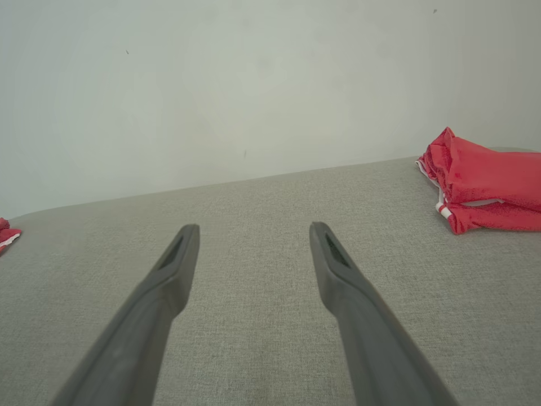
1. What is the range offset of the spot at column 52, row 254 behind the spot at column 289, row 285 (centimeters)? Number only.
12.0
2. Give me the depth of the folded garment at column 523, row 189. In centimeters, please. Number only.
25.5
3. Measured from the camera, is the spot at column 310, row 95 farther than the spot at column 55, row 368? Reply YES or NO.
YES
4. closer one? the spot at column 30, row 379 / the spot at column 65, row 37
spot at column 30, row 379
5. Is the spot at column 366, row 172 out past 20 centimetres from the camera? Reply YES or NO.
YES
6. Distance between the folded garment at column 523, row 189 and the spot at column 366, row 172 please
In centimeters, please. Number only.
19.0
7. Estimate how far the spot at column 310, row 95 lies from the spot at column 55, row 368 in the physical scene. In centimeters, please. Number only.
56.0
